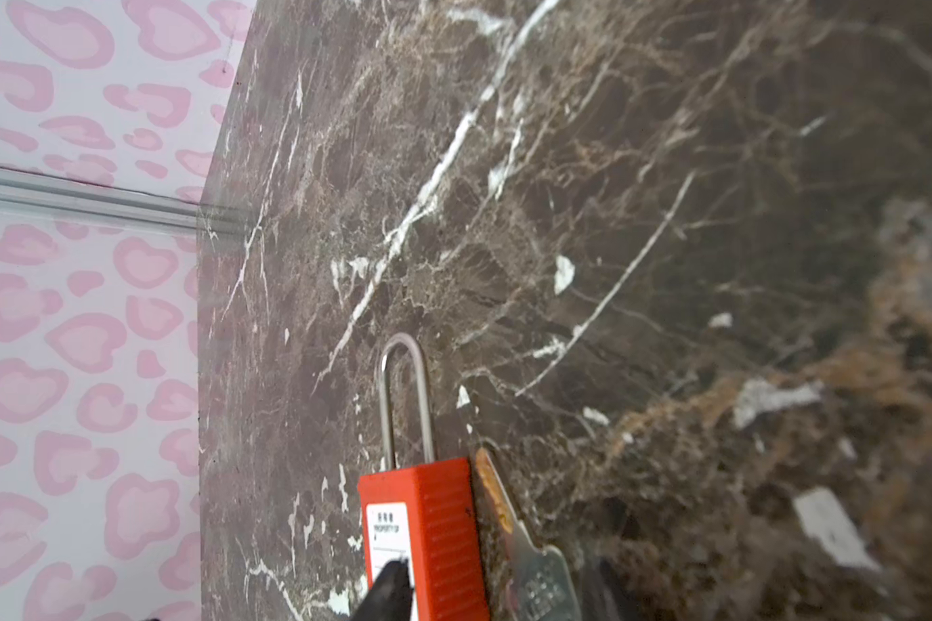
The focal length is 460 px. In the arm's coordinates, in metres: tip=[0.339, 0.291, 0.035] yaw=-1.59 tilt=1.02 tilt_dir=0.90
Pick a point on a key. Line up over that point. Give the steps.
Key: pixel (538, 593)
Spot straight below the gripper: (566, 555)
Offset right in the picture: about -0.010 m
Offset up in the picture: about -0.011 m
Picture right, in the arm's axes = (cos(yaw), sin(yaw)) = (cos(-1.59), sin(-1.59)) = (-0.019, -1.000)
Picture up, in the arm's axes = (-sin(yaw), cos(yaw)) = (1.000, -0.019)
Move = offset right * picture right + offset up * picture up = -0.010 * (-0.019, -1.000) + (-0.011) * (1.000, -0.019) = (-0.011, 0.010) m
Target = tip + move = (0.339, 0.291) + (-0.011, 0.010) = (0.328, 0.301) m
Distance to move = sqrt((-0.011)^2 + 0.010^2) = 0.015 m
Lined up before the move (within 0.02 m)? 0.015 < 0.02, so yes
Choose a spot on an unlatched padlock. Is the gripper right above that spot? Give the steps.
Unlatched padlock: pixel (416, 500)
Spot straight below the gripper: (566, 555)
Offset right in the picture: about -0.036 m
Offset up in the picture: about 0.008 m
Picture right, in the arm's axes = (cos(yaw), sin(yaw)) = (cos(-1.59), sin(-1.59)) = (-0.019, -1.000)
Picture up, in the arm's axes = (-sin(yaw), cos(yaw)) = (1.000, -0.019)
Move = offset right * picture right + offset up * picture up = -0.036 * (-0.019, -1.000) + 0.008 * (1.000, -0.019) = (0.009, 0.036) m
Target = tip + move = (0.339, 0.291) + (0.009, 0.036) = (0.348, 0.327) m
Distance to move = sqrt(0.009^2 + 0.036^2) = 0.037 m
Lined up (within 0.02 m)? 0.037 >= 0.02, so no
